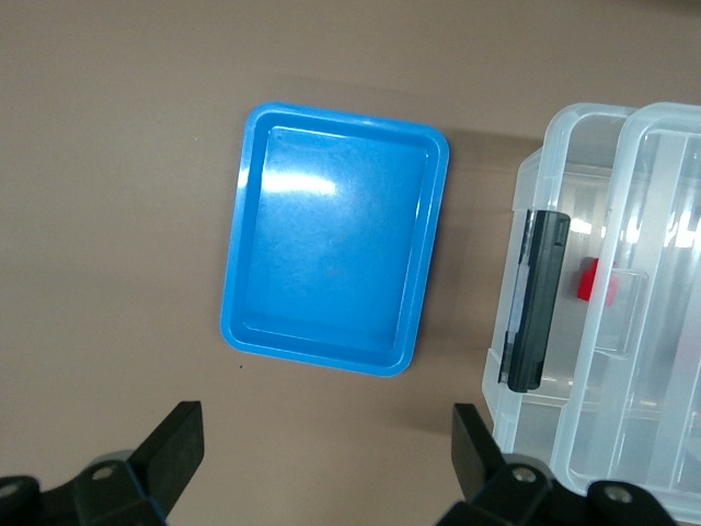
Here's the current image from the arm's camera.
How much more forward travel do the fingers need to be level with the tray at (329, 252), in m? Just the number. 0.424
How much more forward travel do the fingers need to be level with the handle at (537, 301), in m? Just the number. 0.243
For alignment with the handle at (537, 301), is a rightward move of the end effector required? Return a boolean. True
